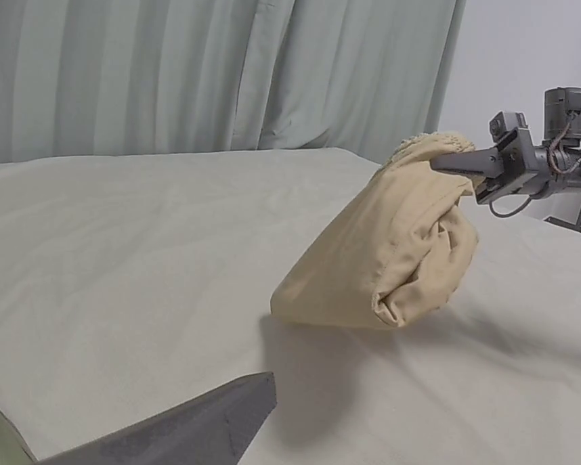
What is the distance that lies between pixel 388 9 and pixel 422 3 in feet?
1.004

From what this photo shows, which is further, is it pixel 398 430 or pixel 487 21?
pixel 487 21

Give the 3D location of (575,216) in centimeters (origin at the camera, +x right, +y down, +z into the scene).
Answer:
(204.7, -8.9, 198.7)

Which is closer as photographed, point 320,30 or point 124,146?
point 124,146

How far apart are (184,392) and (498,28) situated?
228.9 centimetres

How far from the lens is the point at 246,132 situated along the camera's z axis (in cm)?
142.2

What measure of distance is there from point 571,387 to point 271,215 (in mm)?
660

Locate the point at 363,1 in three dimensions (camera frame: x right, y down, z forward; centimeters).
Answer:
(26.0, -105.1, 140.0)

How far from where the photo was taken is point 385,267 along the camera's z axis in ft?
0.844

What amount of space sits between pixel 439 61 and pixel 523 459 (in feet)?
7.096

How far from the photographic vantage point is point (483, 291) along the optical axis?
54.3cm

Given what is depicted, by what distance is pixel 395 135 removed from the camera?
1937 millimetres

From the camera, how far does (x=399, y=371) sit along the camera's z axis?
38.4 cm

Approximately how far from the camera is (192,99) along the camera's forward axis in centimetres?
126.7

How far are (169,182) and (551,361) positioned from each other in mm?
931

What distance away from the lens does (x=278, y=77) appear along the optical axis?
144.4 centimetres

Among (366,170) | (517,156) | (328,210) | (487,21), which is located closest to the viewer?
(517,156)

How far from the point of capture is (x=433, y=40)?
1.766m

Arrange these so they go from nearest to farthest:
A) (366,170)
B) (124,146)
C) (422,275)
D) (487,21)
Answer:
(422,275), (124,146), (366,170), (487,21)

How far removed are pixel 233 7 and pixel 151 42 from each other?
0.338 m

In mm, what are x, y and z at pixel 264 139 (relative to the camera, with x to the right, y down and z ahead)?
(-123, -395, 1535)

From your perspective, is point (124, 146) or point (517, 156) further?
point (124, 146)

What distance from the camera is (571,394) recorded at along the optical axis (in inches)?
12.48
